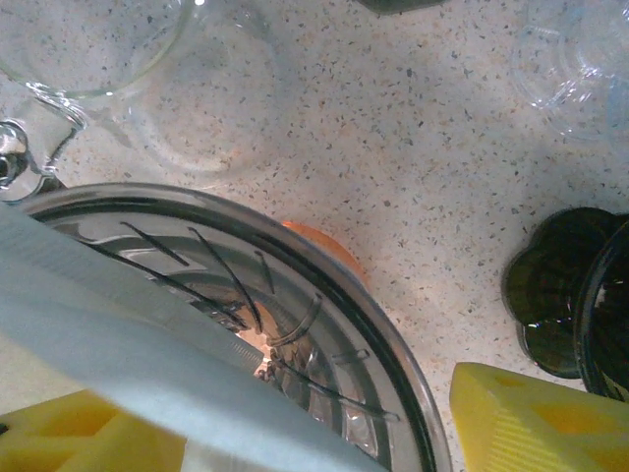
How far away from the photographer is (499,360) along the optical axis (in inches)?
8.58

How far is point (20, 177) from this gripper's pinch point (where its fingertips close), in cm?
11.8

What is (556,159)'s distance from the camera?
0.212 m

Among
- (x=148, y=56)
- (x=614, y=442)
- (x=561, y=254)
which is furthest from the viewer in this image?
(x=148, y=56)

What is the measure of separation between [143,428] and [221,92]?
0.199 m

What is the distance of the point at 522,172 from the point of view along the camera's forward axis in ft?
0.700

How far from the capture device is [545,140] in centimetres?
21.2

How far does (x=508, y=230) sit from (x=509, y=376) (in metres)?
0.154

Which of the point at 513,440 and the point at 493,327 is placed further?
the point at 493,327

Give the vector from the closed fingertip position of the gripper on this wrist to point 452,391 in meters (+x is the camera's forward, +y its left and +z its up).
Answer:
(0.000, -0.032, -0.002)

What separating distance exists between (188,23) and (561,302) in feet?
0.851

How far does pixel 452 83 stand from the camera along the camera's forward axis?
0.215 m

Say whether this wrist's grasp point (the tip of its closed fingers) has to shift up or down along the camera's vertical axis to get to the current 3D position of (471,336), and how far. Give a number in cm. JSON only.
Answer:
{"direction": "down", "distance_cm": 2.1}

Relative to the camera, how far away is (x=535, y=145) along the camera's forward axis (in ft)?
0.696

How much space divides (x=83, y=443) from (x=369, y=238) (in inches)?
7.03

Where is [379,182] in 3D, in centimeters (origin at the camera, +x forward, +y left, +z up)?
(22.0, -3.6, 3.3)

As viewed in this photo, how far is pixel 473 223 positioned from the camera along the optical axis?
216mm

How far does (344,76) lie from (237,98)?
0.208ft

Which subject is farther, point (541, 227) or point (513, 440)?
point (541, 227)

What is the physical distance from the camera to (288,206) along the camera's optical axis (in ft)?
0.735

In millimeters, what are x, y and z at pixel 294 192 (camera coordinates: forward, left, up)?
(224, 13, 28)

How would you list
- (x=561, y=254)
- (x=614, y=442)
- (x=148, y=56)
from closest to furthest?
1. (x=614, y=442)
2. (x=561, y=254)
3. (x=148, y=56)

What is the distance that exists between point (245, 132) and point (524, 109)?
0.158 metres

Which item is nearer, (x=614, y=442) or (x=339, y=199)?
(x=614, y=442)

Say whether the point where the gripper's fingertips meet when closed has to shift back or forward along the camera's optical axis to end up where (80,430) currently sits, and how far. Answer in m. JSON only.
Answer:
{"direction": "back", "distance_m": 0.024}

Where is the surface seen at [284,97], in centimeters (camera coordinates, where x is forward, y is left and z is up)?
(22.2, 1.8, 8.2)

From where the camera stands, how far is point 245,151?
0.739 feet
